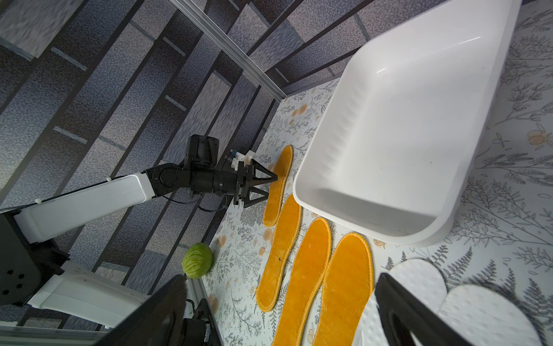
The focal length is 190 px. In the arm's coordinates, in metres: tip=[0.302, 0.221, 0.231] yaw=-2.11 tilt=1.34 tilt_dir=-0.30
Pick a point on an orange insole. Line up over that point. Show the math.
Orange insole: pixel (314, 253)
Where the gripper would land: (426, 334)
Error right in the image ≈ -0.128 m
Error up in the image ≈ 0.119 m
Image right, in the arm's axes = (cos(yaw), sin(yaw)) = (cos(-2.11), sin(-2.11)) = (-0.513, -0.858)
Image up, in the arm's axes = (-sin(yaw), cos(yaw)) = (0.858, -0.513)
Move = error right × image right + error up × image up = -0.128 × (-0.513, -0.858) + 0.119 × (0.858, -0.513) = (0.168, 0.049) m
New position = tip + move = (0.302, 0.221) + (0.168, 0.049) = (0.470, 0.270) m
Length of the move = √(0.168² + 0.049²) = 0.175 m
Lined up before moving (within 0.02 m)? 0.175 ≥ 0.02, so no
